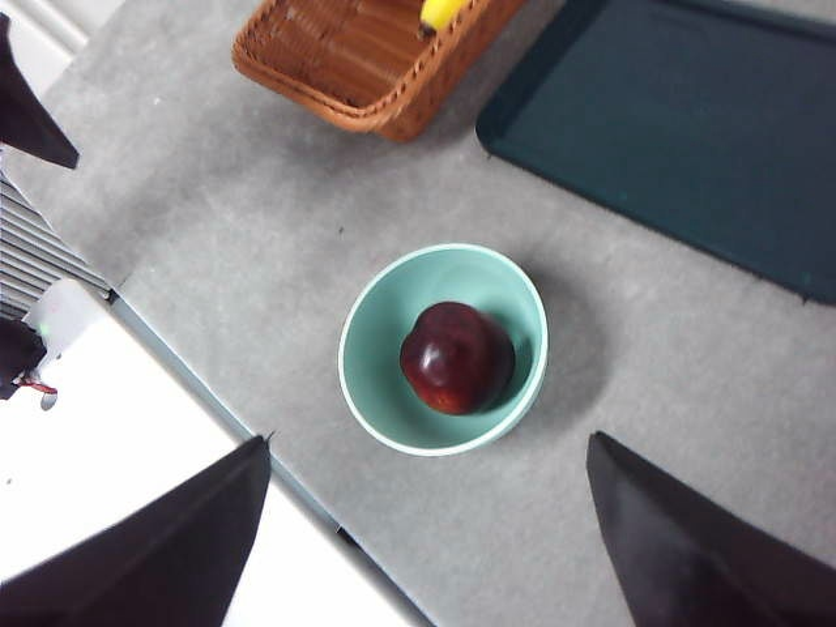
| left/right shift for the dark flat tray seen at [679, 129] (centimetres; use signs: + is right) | 15.5 |
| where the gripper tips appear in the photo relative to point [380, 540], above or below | above |
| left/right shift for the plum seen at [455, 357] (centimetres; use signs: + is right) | 1.3 |
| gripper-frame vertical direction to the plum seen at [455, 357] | down |
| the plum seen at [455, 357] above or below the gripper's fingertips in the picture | above |
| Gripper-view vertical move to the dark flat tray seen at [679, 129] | up |
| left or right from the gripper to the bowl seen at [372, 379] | left |
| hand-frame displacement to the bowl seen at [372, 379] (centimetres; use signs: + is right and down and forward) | [-3.3, 9.1, 20.5] |
